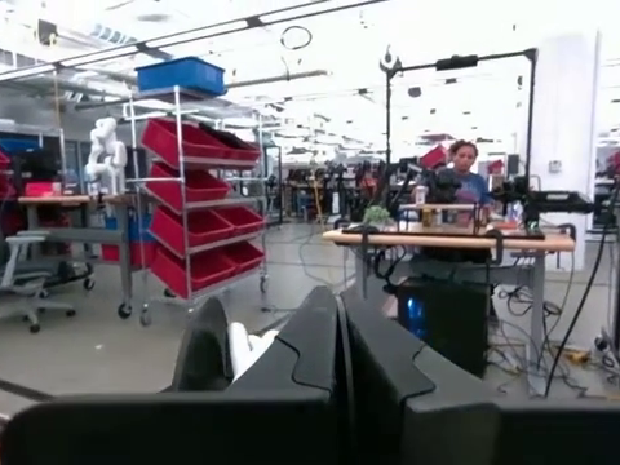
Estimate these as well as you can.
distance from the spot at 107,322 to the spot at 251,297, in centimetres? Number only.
118.0
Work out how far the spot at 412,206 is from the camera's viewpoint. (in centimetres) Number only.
239.4
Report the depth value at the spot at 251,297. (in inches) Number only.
146.1
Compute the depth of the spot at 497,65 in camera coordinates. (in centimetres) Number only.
277.0
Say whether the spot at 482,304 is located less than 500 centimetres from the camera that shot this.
Yes.
